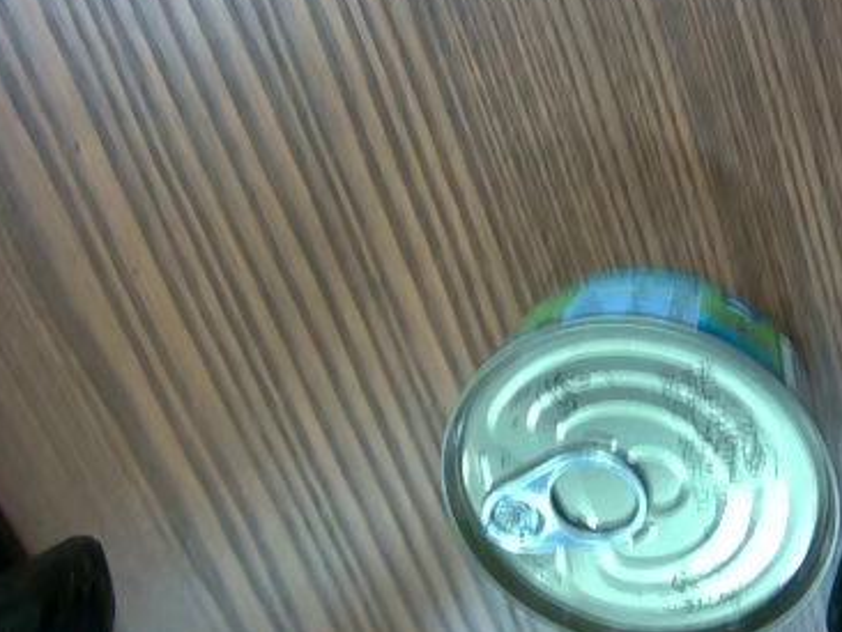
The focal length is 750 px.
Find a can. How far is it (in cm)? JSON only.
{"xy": [640, 479], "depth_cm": 13.8}
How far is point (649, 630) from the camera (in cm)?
14.7
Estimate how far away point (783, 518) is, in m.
0.131
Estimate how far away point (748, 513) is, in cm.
13.4
